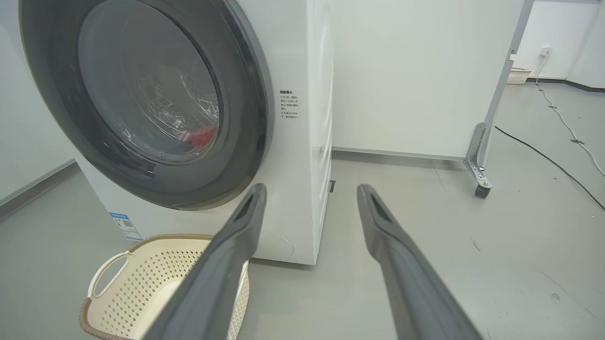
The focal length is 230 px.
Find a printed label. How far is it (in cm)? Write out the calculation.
Position in the image: (289, 98)
Opposite edges: (289, 90), (289, 119)
Size in pixels = 119 - 90 = 29 px
Actual size ≈ 4.5 cm
Distance from the camera = focal length · actual size / size in pixels = 230 · 4.5 / 29 = 35.7 cm
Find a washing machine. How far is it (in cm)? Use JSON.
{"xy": [183, 83], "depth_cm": 45.0}
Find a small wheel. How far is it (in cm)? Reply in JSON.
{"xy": [482, 191], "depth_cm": 83.2}
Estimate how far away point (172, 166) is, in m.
0.46
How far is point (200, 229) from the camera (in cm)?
58.5
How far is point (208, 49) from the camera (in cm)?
32.7
